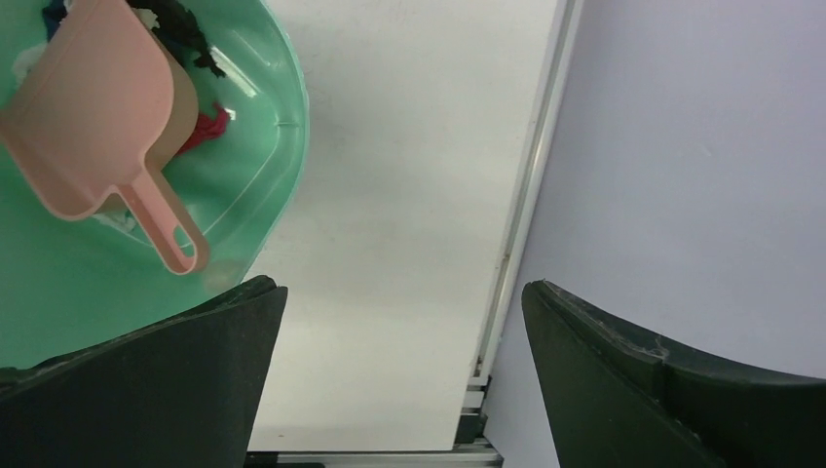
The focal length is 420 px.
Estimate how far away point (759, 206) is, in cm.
25.5
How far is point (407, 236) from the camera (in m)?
0.417
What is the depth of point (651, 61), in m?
0.349
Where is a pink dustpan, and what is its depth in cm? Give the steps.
Pixel: (98, 116)
Edges: (50, 210), (193, 88)
Size in the image = sqrt((193 - 50)**2 + (210 - 88)**2) = 188 px
Real size ~ 13.2 cm
Distance from the camera = focal length * real size / size in the image = 420 * 13.2 / 188 = 29.5 cm
